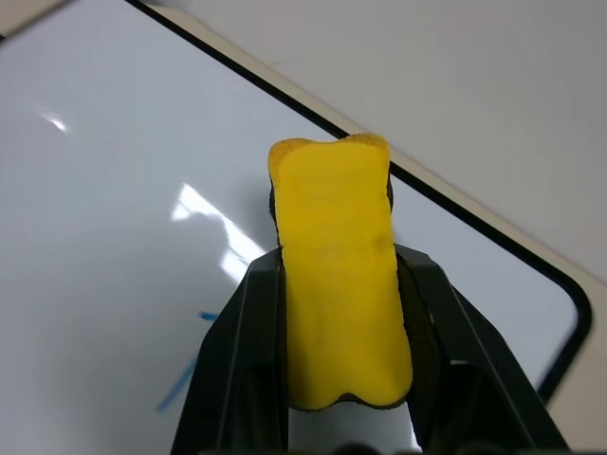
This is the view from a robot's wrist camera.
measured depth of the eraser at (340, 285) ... 8.2 cm
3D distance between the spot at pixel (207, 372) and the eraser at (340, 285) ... 3.3 cm
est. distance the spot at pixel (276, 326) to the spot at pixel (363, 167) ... 4.8 cm
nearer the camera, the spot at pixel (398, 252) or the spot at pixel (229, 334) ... the spot at pixel (229, 334)
